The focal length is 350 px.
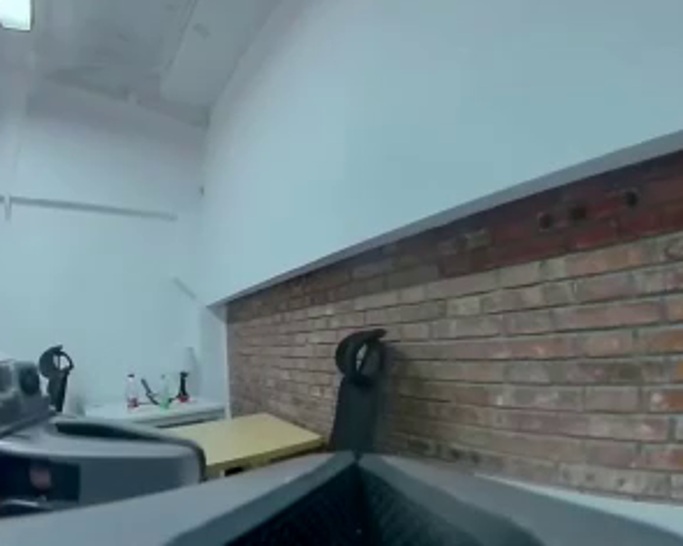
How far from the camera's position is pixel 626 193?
0.57m

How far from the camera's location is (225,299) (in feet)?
6.78

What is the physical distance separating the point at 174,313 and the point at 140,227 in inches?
24.35

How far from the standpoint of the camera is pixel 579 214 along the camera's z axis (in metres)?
0.66

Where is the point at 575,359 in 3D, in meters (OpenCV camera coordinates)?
(0.493, 0.183, 0.635)

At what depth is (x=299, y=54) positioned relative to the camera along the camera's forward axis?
149.6cm

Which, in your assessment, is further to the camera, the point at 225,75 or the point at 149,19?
the point at 225,75

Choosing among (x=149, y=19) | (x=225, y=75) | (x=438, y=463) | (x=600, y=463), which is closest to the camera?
(x=600, y=463)

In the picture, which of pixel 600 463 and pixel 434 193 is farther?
pixel 434 193

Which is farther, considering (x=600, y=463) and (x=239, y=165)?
(x=239, y=165)

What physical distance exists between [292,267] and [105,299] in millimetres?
1425

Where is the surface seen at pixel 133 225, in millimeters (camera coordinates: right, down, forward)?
(-1388, -321, 2188)

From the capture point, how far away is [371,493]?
3.71 inches

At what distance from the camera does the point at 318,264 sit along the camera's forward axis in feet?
4.23

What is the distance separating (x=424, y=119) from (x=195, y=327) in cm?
203.0

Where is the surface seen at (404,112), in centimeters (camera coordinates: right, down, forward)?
(16.9, -45.3, 92.9)

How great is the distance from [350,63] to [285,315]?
1123 mm

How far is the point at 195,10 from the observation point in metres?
1.78

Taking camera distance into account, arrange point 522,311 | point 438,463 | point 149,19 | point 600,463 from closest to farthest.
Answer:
point 600,463, point 522,311, point 438,463, point 149,19

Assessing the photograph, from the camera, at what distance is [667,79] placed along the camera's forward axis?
0.41 m

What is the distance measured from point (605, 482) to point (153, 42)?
302.6 centimetres

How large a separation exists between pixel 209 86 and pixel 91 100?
2.833ft

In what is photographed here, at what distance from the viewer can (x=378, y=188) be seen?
3.248ft
